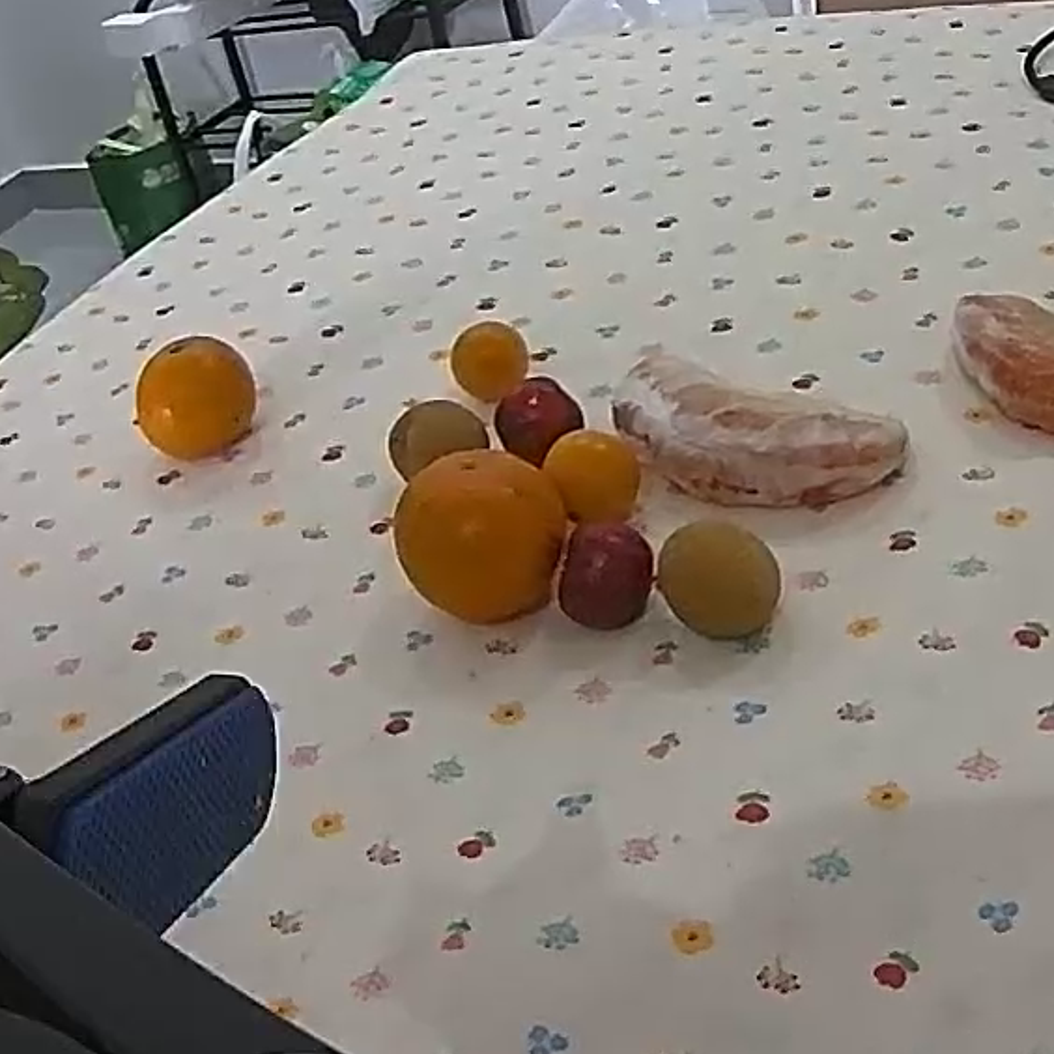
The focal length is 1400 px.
The orange @ [481, 526] has a width of 4.2 cm.
A grasp on the brown-green fruit @ [720, 576] requires a jaw opening of about 2.7 cm.
The distance from the camera to the orange @ [481, 526] is 31.8 cm.
The real-world distance between the orange @ [481, 526] and the brown-green fruit @ [720, 576] is approximately 5.7 cm.
